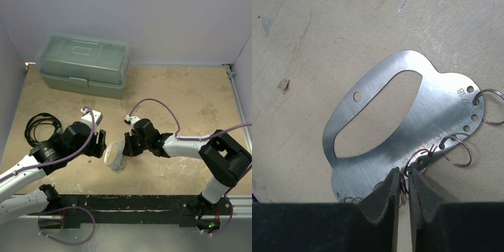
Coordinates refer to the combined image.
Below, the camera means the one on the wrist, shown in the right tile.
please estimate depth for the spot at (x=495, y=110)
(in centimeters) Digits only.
12.9

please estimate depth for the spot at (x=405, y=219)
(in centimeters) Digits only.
17.2

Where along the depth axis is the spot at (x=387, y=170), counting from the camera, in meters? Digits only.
0.176

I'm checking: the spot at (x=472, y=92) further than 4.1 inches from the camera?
Yes.

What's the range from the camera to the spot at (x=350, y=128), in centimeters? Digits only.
19.3

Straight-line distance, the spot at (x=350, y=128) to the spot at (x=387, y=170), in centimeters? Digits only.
4.7

